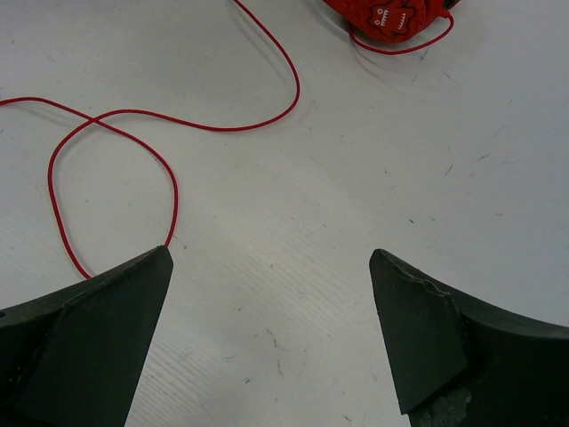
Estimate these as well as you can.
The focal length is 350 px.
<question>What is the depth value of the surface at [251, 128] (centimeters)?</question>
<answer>About 32.1 cm.</answer>
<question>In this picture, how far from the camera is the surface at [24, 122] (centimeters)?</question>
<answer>That's 29.4 cm.</answer>
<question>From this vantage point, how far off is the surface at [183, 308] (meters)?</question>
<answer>Estimated at 0.272 m.</answer>
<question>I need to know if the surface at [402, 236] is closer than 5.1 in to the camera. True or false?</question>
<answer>false</answer>
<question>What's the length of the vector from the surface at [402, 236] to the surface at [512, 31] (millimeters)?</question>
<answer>That's roughly 294 mm.</answer>
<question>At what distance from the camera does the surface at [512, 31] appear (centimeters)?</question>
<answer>39.8 cm from the camera.</answer>
